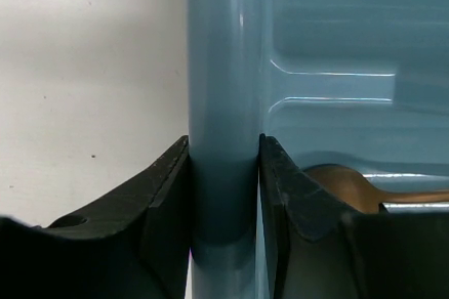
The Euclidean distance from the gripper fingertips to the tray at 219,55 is 0.04 m.
